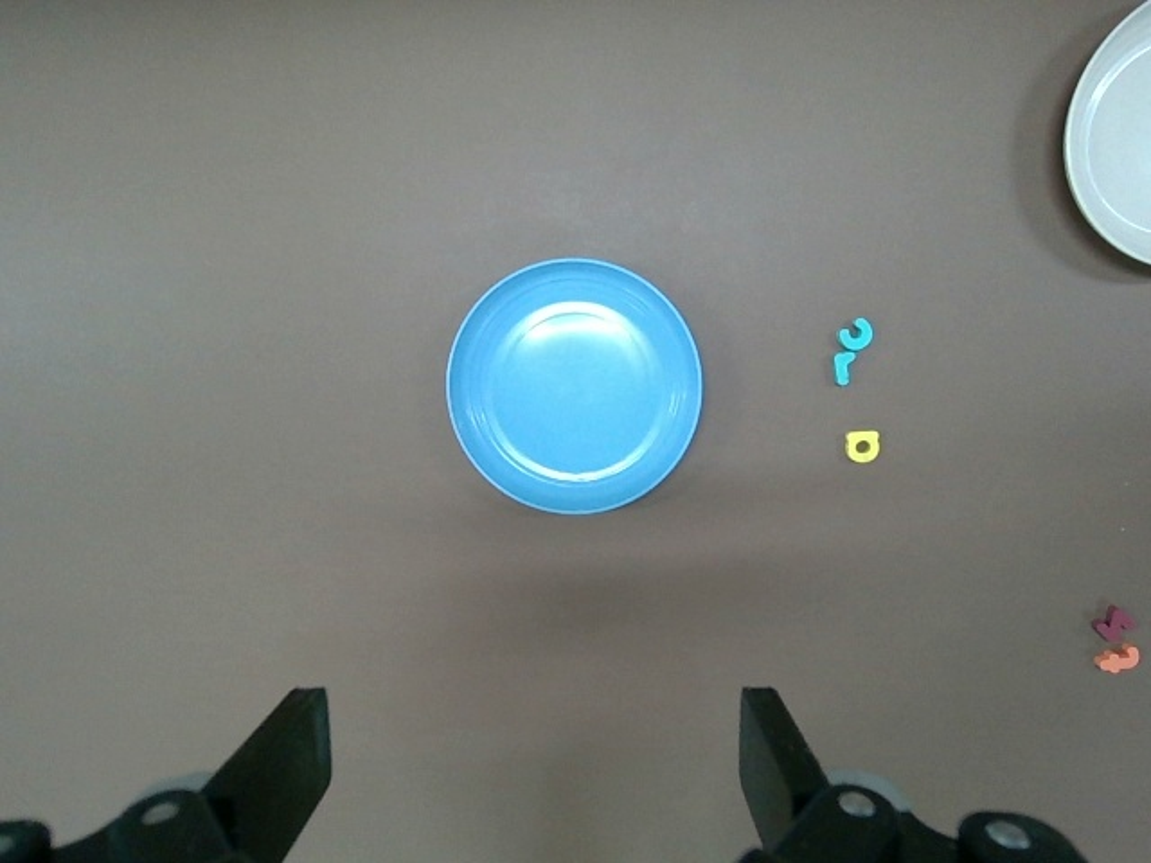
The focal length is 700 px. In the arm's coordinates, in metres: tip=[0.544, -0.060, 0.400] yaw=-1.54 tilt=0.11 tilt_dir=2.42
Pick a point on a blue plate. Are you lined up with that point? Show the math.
Blue plate: at (572, 364)
Spot straight below the gripper: (607, 431)
Offset right in the picture ≈ -0.026 m
Offset up in the picture ≈ 0.055 m
Picture right, in the arm's axes = (cos(yaw), sin(yaw)) = (cos(-1.54), sin(-1.54)) = (0.031, -1.000)
Picture up, in the arm's axes = (-sin(yaw), cos(yaw)) = (1.000, 0.031)
Move = offset right × picture right + offset up × picture up = -0.026 × (0.031, -1.000) + 0.055 × (1.000, 0.031) = (0.054, 0.028) m
New position = tip + move = (0.544, -0.060) + (0.054, 0.028) = (0.598, -0.032) m
Length of the move = √(0.054² + 0.028²) = 0.061 m
Lined up (within 0.02 m)? 0.061 ≥ 0.02, so no
